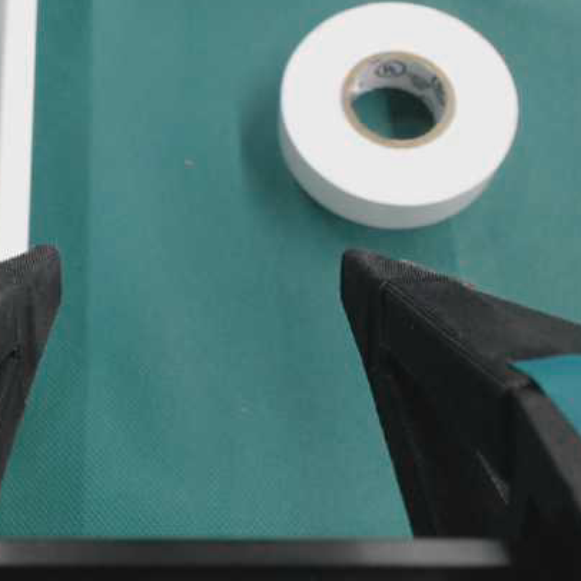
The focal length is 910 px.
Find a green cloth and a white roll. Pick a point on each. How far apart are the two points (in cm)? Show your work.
Green cloth: pixel (202, 405), depth ≈ 27.6 cm
White roll: pixel (379, 181), depth ≈ 28.3 cm
Gap across the image ≈ 8.8 cm
Depth gap = 28.3 − 27.6 = 0.7 cm
Straight-line distance = √(gap across the image² + depth gap²) = √(8.8² + 0.7²) = 8.8 cm
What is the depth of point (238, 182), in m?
0.305
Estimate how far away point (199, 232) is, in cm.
29.8
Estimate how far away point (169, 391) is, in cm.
27.8
